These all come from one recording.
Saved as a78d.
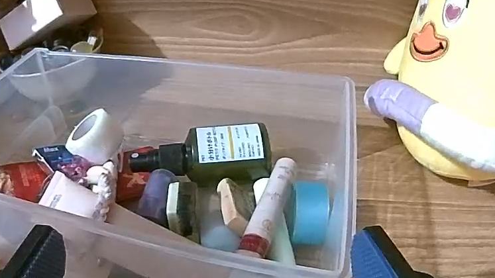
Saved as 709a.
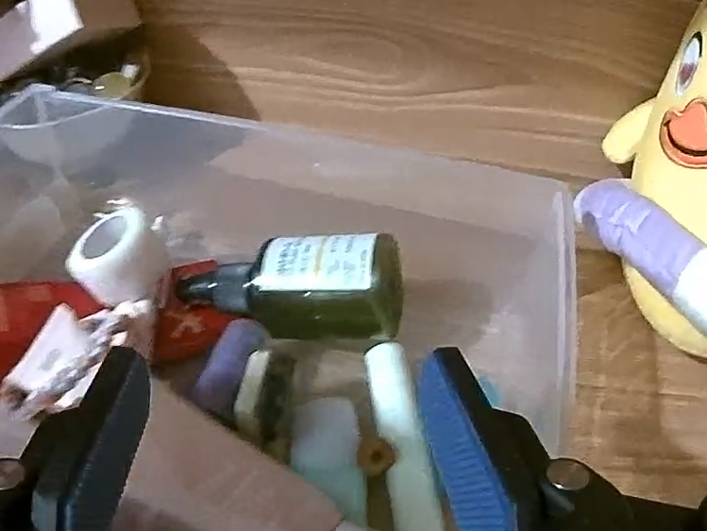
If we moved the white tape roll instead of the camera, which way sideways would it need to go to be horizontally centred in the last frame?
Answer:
Right
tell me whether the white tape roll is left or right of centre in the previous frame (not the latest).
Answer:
Left
